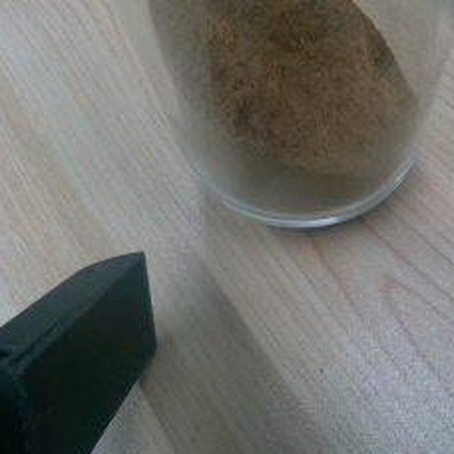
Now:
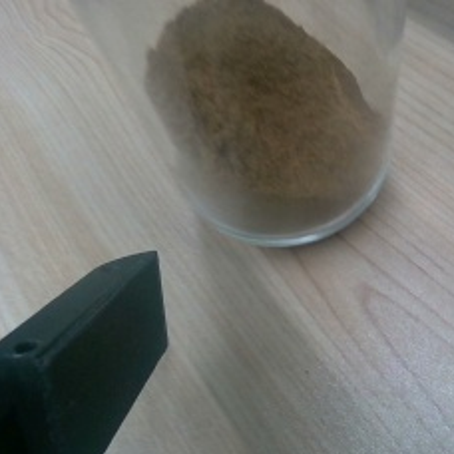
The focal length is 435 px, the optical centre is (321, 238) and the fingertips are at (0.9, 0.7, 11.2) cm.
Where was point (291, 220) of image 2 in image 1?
[313, 198]
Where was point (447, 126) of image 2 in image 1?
out of view
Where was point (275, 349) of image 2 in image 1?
[287, 342]
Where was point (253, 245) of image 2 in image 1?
[264, 225]
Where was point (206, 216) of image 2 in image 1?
[211, 187]
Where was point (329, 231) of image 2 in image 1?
[352, 214]
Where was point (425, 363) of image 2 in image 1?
[452, 365]
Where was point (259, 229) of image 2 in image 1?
[274, 207]
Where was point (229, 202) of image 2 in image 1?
[246, 172]
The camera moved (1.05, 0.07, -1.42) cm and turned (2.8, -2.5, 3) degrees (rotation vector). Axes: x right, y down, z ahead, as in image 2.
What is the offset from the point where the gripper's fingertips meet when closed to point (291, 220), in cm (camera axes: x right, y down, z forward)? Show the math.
Match in image 1: (313, 198)
Lens distortion: small
With the camera's turn undone = (313, 198) rotated by (-2.8, 2.5, -3) degrees = (330, 219)
Shift in x = 330 − 291 = 39 px
Pixels from centre = 330 − 321 = 9 px
Depth = (focal length × move right − pixels from centre × move ahead) ÷ shift = (435 × 1.05 − 9 × (-1.42)) ÷ 39 = (456.75 − (-12.78)) ÷ 39 = 469.53 ÷ 39 = 12.0 cm
Right of the camera = (x − centre x) × depth ÷ focal length = (291 − 321) × 12.0 ÷ 435 = -0.8 cm
Down from the camera = (y − centre y) × depth ÷ focal length = (220 − 238) × 12.0 ÷ 435 = -0.5 cm
From the fingertips = (right, down, depth) − fingertips = (-0.8, -0.5, 12.0) − (0.9, 0.7, 11.2) = (-1.7, -1.2, 0.8) cm
Between the fingers? maybe
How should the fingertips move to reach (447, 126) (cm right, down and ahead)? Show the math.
Match in image 1: out of view, so can't triangulate
Estimated depth ≈ 15.9 cm
Right of the camera = (x − centre x) × depth ÷ focal length = (447 − 321) × 15.9 ÷ 435 = 4.6 cm
Down from the camera = (y − centre y) × depth ÷ focal length = (126 − 238) × 15.9 ÷ 435 = -4.1 cm
From the fingertips = (right, down, depth) − fingertips = (4.6, -4.1, 15.9) − (0.9, 0.7, 11.2) = (3.7, -4.8, 4.7) cm
Between the fingers? no
